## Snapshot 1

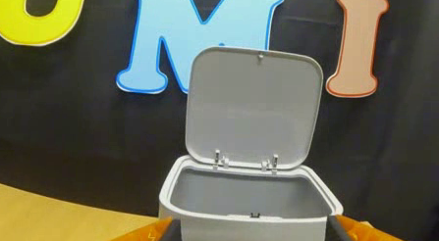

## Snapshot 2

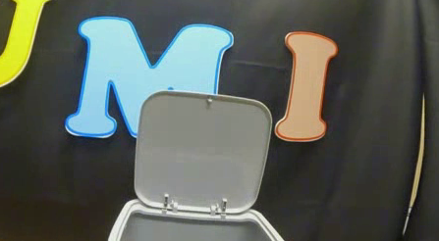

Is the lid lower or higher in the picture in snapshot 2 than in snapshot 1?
lower
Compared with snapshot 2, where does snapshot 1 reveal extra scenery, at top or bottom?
bottom
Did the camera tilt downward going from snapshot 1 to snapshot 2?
no
